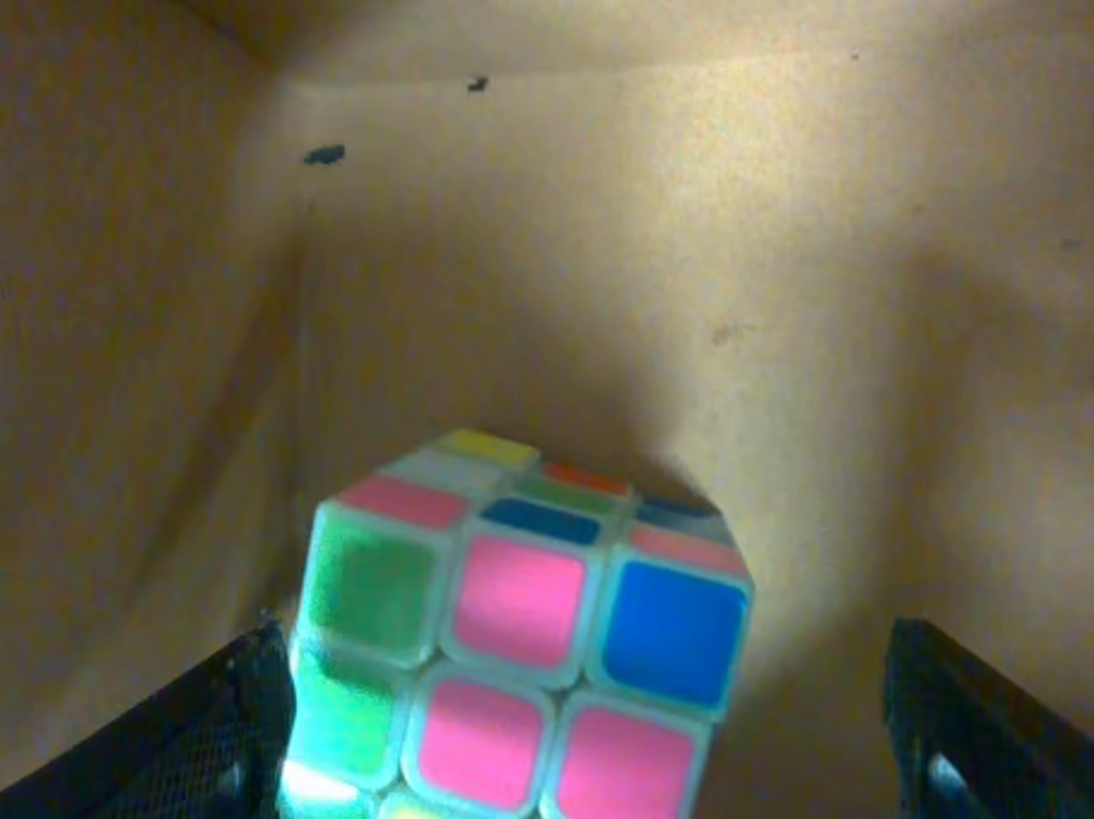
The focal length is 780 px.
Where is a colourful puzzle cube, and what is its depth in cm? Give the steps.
Pixel: (512, 581)
Endpoints: (298, 619), (743, 647)
Apparent size = √((743 - 298)² + (647 - 619)²) = 446 px
True size ≈ 5.7 cm
Depth = focal length · true size / apparent size = 780 · 5.7 / 446 = 10.0 cm
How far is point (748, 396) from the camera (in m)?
0.152
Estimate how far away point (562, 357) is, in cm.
16.0
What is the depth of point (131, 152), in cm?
12.7
